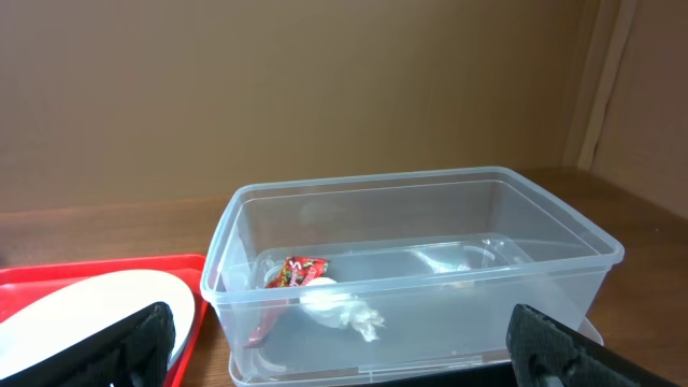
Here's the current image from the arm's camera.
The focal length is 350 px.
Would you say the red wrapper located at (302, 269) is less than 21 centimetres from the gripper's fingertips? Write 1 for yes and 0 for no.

0

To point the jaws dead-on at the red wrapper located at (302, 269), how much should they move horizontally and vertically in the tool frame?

4.4 centimetres to the left and 16.9 centimetres down

